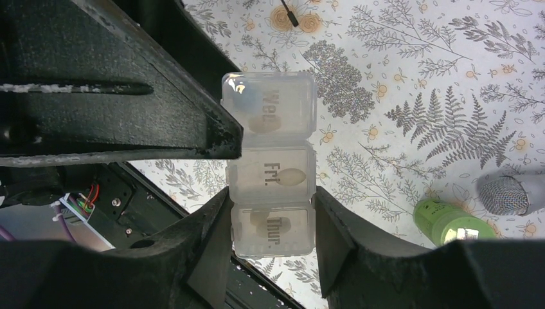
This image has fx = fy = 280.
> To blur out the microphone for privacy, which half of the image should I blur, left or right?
right
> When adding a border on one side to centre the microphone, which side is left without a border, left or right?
left
